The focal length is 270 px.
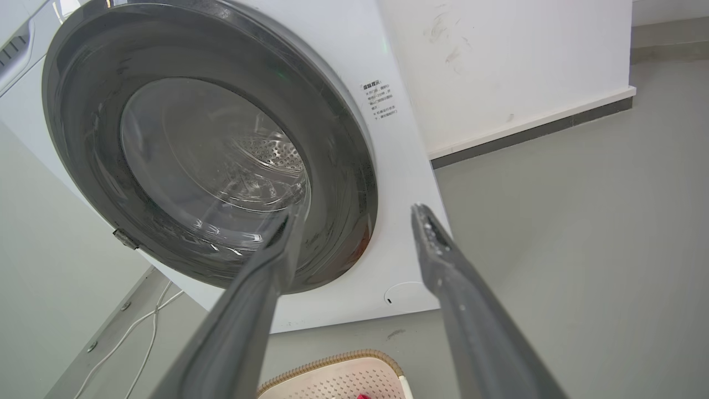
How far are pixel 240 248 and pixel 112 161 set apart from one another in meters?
0.248

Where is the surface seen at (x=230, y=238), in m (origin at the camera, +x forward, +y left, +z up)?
(0.520, 0.237, -0.083)

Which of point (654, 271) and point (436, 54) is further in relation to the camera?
point (436, 54)

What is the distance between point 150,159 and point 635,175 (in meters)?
1.095

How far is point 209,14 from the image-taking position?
0.842 ft

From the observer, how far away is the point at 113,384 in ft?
2.883

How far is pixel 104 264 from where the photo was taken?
3.774ft

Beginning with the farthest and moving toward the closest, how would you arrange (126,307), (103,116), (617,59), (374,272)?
(126,307) → (617,59) → (374,272) → (103,116)

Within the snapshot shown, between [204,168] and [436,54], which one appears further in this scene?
[436,54]

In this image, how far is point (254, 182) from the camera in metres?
0.490

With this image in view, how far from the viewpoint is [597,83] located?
2.705ft

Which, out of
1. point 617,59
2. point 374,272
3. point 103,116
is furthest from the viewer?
point 617,59

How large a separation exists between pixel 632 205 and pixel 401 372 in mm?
673

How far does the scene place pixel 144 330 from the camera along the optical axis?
3.467 ft

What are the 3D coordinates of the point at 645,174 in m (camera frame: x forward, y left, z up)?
(0.659, -0.748, 0.053)

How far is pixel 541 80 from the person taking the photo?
845 mm

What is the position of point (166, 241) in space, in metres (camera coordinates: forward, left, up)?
(0.503, 0.351, -0.087)

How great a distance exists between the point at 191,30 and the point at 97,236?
1310 mm

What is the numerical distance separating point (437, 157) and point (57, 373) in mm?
1747

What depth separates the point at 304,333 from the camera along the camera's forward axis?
73.0 cm

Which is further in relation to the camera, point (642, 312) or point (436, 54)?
point (436, 54)

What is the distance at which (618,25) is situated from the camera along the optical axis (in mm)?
729

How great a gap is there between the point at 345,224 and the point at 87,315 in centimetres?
138.7
